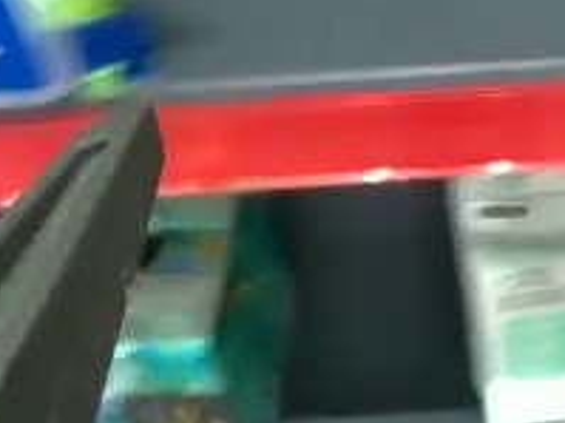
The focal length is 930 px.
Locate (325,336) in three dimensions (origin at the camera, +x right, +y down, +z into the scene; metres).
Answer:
(0.038, 0.106, 0.804)

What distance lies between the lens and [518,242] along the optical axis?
0.710 meters

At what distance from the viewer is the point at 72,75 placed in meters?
0.406

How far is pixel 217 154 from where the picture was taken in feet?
1.419

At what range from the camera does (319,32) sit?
434 millimetres

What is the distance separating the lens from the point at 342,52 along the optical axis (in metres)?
0.418

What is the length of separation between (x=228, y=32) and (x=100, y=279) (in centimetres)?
34.6

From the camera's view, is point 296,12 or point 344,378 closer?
point 296,12

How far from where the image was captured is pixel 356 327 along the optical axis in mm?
802

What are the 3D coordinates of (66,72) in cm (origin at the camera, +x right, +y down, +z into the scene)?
(-8.7, -5.7, 40.4)

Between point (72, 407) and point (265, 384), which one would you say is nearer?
point (72, 407)

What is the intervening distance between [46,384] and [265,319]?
0.639 m

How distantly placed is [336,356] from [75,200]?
69.6cm

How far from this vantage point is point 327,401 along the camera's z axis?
30.25 inches

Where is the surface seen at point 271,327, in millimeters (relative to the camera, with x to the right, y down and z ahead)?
(-6, 91, 748)

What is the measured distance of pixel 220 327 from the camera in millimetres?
622

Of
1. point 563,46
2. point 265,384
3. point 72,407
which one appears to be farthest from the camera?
point 265,384

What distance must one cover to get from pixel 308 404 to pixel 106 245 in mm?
678

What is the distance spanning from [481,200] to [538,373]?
145 millimetres

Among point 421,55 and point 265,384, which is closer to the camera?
point 421,55

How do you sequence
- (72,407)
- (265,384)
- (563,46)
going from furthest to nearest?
(265,384), (563,46), (72,407)

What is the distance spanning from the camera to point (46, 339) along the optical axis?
3.76 inches

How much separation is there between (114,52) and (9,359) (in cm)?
33.2
